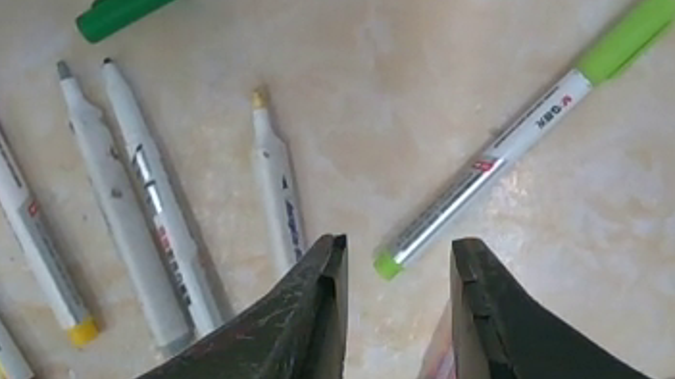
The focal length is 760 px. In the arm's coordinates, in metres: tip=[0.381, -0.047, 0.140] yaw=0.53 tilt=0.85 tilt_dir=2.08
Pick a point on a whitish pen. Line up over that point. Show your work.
Whitish pen: at (110, 183)
Going straight down, the gripper lands at: (398, 194)
Error right in the picture ≈ -0.101 m
Error up in the picture ≈ 0.004 m
Picture right, in the arm's axes = (cos(yaw), sin(yaw)) = (cos(0.53), sin(0.53)) = (0.863, 0.506)
Picture up, in the arm's axes = (-sin(yaw), cos(yaw)) = (-0.506, 0.863)
Move = error right × picture right + error up × picture up = -0.101 × (0.863, 0.506) + 0.004 × (-0.506, 0.863) = (-0.089, -0.048) m
Goal = tip + move = (0.381, -0.047) + (-0.089, -0.048) = (0.292, -0.095) m
Distance to move = √((-0.089)² + (-0.048)²) = 0.101 m
Lined up already (within 0.02 m)? 0.101 ≥ 0.02, so no
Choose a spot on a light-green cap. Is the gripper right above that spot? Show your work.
Light-green cap: at (654, 14)
Going straight down, the gripper lands at: (398, 194)
Error right in the picture ≈ 0.089 m
Error up in the picture ≈ 0.064 m
Picture right, in the arm's axes = (cos(yaw), sin(yaw)) = (cos(0.53), sin(0.53)) = (0.863, 0.506)
Picture up, in the arm's axes = (-sin(yaw), cos(yaw)) = (-0.506, 0.863)
Move = error right × picture right + error up × picture up = 0.089 × (0.863, 0.506) + 0.064 × (-0.506, 0.863) = (0.044, 0.100) m
Goal = tip + move = (0.381, -0.047) + (0.044, 0.100) = (0.425, 0.053) m
Distance to move = √(0.044² + 0.100²) = 0.109 m
Lined up (within 0.02 m)? 0.109 ≥ 0.02, so no
